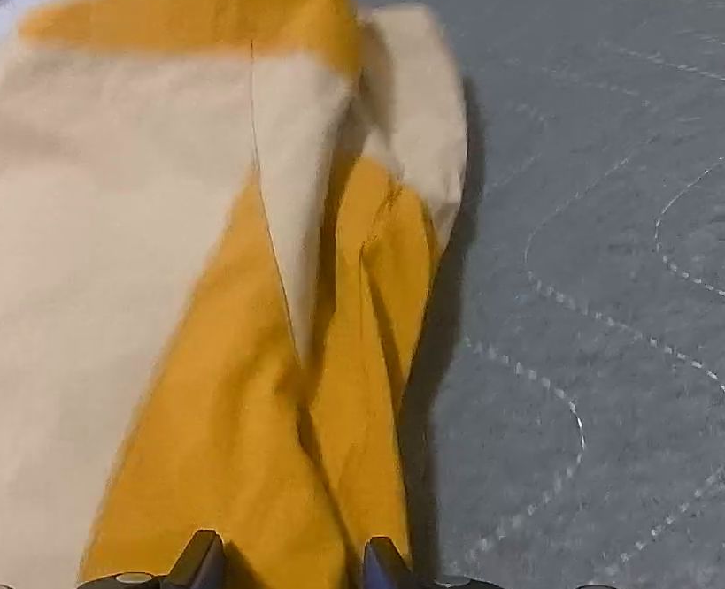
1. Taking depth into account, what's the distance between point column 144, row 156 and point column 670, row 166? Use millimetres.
222 millimetres
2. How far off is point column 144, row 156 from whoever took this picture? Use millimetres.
248 millimetres
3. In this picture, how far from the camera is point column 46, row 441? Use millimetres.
175 millimetres
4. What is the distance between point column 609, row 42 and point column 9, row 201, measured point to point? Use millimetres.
318 millimetres
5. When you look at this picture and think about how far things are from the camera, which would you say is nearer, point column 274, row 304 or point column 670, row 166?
point column 274, row 304
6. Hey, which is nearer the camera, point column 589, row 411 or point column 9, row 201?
point column 589, row 411
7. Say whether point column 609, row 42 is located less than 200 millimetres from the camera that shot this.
no
